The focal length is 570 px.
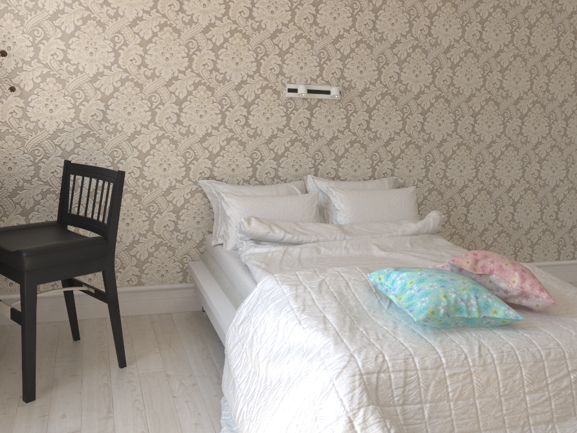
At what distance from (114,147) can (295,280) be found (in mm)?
1376

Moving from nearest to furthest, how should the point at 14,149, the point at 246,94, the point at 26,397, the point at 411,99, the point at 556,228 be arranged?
the point at 26,397, the point at 14,149, the point at 246,94, the point at 411,99, the point at 556,228

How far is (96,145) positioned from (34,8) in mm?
708

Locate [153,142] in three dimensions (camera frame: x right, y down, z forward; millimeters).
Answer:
(-705, -385, 2955)

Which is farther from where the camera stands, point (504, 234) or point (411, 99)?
point (504, 234)

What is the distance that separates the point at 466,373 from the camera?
5.26ft

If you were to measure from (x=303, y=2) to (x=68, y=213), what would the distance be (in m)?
1.66

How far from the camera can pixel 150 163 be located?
2.97 metres

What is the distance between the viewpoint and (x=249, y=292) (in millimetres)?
2323

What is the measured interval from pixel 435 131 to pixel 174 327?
1924 mm

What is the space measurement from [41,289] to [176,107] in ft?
3.77

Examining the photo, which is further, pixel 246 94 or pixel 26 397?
pixel 246 94

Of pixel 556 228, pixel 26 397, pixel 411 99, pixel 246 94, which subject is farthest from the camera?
pixel 556 228

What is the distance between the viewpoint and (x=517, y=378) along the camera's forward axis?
1.64 meters

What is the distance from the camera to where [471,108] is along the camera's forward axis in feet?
11.7

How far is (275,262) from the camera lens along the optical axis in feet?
8.12

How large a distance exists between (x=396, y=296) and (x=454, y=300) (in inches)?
7.3

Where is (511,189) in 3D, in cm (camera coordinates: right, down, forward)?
(147, -18, 378)

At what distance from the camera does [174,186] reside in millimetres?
3040

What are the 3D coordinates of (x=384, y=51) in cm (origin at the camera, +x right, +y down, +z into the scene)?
(56, -97, 328)

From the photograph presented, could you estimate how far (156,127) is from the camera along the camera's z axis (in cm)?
294

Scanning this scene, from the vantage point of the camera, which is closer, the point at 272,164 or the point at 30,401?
the point at 30,401

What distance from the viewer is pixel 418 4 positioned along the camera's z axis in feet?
10.8
